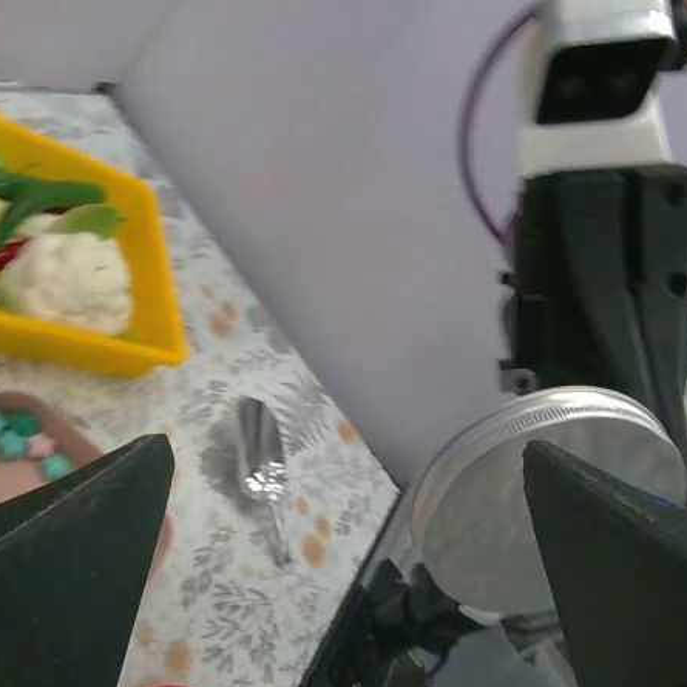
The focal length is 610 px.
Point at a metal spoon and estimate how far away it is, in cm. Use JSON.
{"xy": [261, 467], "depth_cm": 66.3}
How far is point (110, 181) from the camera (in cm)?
66.7
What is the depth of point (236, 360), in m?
0.771
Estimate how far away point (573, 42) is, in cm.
20.4
